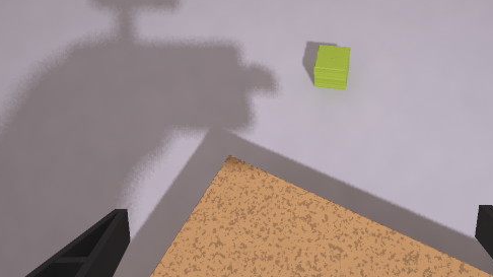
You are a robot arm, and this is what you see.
Query: How far in the gripper's pointing direction does the cube seen at (332,67) lie beyond the fingertips, in centimetres? Format: JSON
Result: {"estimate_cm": 29.0}
Query: gripper to the cube seen at (332,67): go left or go right? Format: JSON
Result: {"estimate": "right"}
Query: How big is the gap between the gripper tips and the spot at (290,203), in centimetres? Format: JSON
Result: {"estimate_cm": 17.3}
